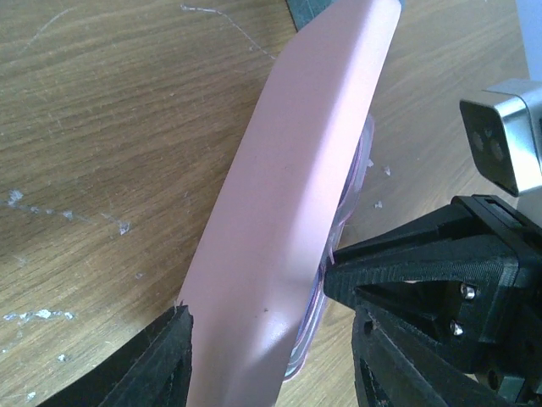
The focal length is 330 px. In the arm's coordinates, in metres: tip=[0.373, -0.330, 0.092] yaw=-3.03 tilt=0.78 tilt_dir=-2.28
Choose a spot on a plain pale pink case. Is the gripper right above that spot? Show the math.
Plain pale pink case: at (246, 292)
Going straight down, the gripper lands at: (272, 326)
Gap right in the image ~ -0.004 m
Gap up in the image ~ 0.010 m
Image right, in the arm's axes = (cos(yaw), sin(yaw)) = (cos(-3.03), sin(-3.03)) = (-0.994, -0.111)
Image up, in the arm's axes = (-sin(yaw), cos(yaw)) = (0.111, -0.994)
Move = gap right * image right + gap up * image up = -0.004 * (-0.994, -0.111) + 0.010 * (0.111, -0.994) = (0.005, -0.009) m
Target = tip + move = (0.373, -0.330) + (0.005, -0.009) = (0.378, -0.339) m
Length of the move = sqrt(0.005**2 + (-0.009)**2) = 0.010 m
Lined up (within 0.02 m)? 0.010 < 0.02, so yes
